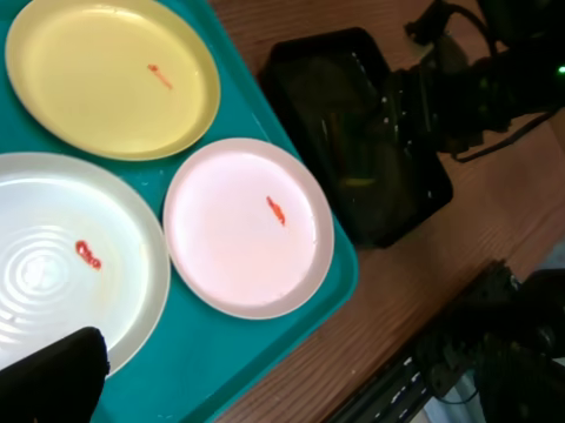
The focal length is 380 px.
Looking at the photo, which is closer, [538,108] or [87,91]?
[538,108]

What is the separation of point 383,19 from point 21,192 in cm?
56.9

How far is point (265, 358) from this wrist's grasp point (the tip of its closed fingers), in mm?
293

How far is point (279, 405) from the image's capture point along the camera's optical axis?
0.372 meters

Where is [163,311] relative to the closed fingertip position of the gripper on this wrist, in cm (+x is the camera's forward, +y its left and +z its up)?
(24.5, 10.7, -5.5)

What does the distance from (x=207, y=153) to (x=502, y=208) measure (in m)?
0.514

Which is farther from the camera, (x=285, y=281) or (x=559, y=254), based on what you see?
(x=559, y=254)

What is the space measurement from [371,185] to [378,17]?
12.04 inches

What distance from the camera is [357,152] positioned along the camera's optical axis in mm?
504

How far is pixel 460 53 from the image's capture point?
36.7cm

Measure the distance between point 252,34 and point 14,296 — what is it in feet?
1.250

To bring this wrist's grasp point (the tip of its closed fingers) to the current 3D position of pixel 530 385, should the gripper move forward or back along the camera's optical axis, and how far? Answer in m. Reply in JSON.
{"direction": "back", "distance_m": 0.022}

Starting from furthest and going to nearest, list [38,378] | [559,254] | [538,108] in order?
1. [559,254]
2. [538,108]
3. [38,378]

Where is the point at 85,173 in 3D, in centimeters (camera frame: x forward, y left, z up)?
(32.9, 16.8, 3.3)

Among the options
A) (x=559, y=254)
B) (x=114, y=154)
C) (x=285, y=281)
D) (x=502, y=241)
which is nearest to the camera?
(x=114, y=154)

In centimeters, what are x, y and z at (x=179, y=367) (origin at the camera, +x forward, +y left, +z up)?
(33.5, 9.0, -13.6)

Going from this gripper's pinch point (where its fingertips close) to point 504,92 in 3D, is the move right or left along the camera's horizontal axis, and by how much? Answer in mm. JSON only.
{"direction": "right", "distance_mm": 179}

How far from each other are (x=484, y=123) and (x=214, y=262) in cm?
27.7

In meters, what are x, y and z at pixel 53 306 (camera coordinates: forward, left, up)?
(0.297, 0.176, -0.073)

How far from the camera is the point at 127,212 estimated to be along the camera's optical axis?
34.1 cm

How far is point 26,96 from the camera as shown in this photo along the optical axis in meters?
0.319

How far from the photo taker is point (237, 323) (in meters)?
0.369

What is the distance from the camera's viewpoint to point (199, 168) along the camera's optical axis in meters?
0.386

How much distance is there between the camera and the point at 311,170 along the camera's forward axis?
0.458 meters

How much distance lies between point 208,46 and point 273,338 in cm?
33.1

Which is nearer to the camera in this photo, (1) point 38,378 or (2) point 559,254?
(1) point 38,378

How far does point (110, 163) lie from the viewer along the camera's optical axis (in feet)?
1.163
